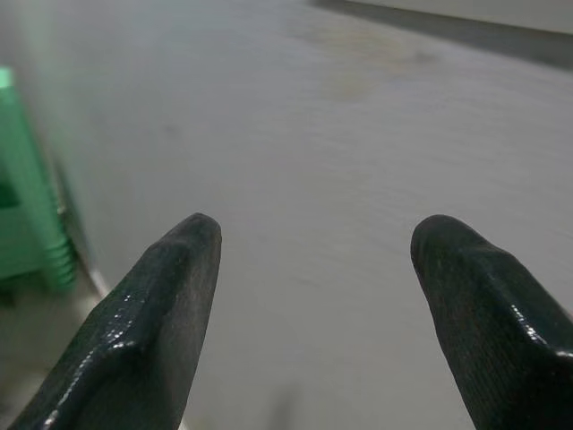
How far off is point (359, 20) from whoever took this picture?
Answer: ~18.8 centimetres
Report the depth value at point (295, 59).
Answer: ~22.8 centimetres
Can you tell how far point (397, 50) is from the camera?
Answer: ~17.8 centimetres
